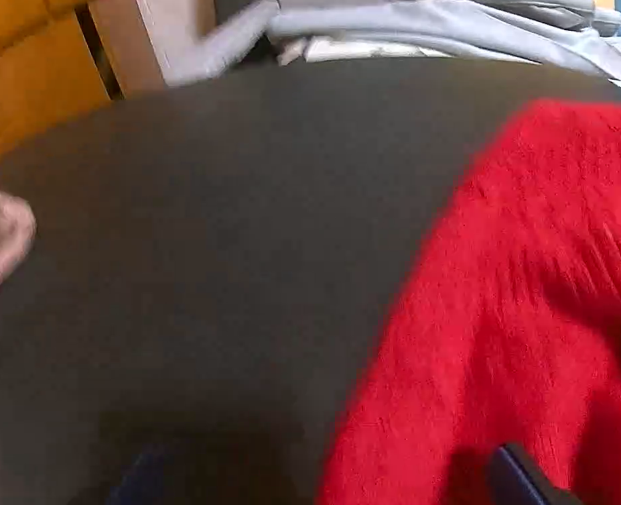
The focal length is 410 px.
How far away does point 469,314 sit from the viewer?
150 mm

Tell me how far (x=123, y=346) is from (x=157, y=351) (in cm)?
2.4

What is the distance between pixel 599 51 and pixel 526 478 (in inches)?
32.39

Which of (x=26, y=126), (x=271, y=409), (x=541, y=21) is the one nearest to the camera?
(x=271, y=409)

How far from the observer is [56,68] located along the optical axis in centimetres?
77.9

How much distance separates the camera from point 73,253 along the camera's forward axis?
269 mm

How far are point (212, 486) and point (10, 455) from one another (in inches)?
5.07

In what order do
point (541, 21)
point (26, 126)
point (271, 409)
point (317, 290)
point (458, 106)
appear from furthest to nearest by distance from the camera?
point (26, 126) → point (541, 21) → point (458, 106) → point (317, 290) → point (271, 409)

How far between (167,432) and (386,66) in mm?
382

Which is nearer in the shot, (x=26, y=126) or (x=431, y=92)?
(x=431, y=92)

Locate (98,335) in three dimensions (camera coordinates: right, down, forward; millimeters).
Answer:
(-120, 43, 208)

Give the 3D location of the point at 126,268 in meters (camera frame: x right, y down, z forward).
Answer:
(-0.115, 0.007, 0.242)

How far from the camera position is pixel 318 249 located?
8.59 inches

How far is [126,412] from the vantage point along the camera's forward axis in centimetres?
17.0

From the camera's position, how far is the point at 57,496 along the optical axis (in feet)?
0.469

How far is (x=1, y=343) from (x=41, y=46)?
858 mm

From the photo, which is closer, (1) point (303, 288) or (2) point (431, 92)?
(1) point (303, 288)

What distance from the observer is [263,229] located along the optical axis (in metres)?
0.238

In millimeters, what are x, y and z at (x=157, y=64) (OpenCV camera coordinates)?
(-508, -648, 1225)

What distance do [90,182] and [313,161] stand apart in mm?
214

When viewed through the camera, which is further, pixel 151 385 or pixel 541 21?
pixel 541 21

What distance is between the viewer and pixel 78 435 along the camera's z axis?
165 millimetres

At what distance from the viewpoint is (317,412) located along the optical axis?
154 mm
